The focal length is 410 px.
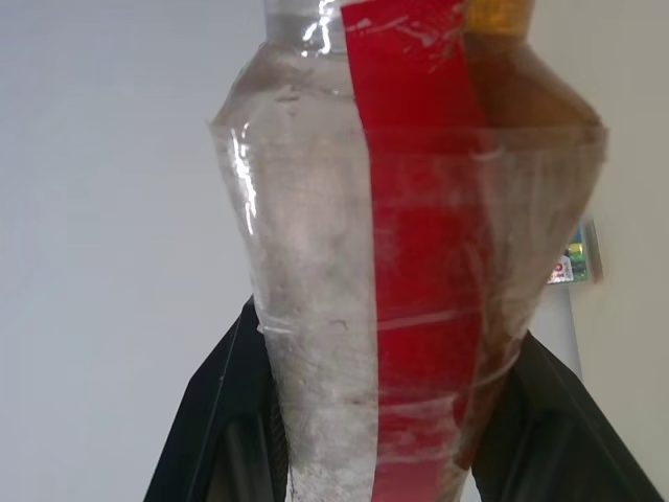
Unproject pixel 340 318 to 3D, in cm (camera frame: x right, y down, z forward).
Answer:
(0.1, 0.9, 6.2)

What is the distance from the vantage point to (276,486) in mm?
70

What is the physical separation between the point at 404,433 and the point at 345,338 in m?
0.019

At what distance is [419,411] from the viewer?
6.4 cm

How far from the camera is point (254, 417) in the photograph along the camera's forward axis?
2.38 inches

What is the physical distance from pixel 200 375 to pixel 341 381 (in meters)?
0.022

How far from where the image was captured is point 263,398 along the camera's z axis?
0.062 meters

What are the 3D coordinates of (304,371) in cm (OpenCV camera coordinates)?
(-0.5, 1.8, 6.5)

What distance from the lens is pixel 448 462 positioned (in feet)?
0.226

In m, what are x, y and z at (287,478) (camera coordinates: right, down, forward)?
(-0.008, 0.041, 0.076)

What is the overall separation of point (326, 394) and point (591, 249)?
492mm

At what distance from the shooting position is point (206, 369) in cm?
6.6

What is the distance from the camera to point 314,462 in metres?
0.072

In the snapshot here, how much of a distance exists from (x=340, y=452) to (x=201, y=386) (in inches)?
1.01

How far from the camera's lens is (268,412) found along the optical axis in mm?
64

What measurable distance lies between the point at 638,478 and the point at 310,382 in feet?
0.160

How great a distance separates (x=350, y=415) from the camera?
0.066m
